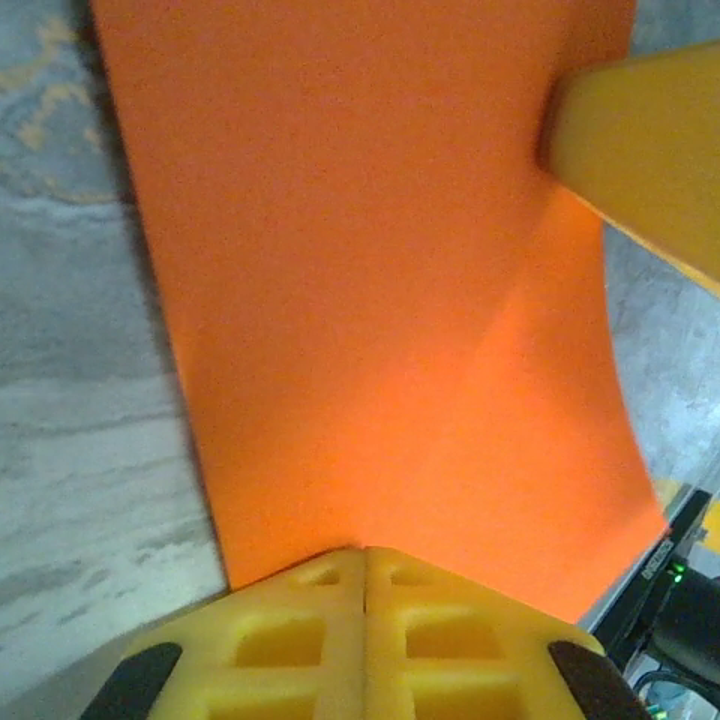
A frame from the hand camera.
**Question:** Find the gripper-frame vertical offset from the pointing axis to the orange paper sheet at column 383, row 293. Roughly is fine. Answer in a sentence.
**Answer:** It's 5 cm up in the gripper's frame.

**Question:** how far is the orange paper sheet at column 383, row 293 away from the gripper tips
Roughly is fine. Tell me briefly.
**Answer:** Looks like 5 cm.

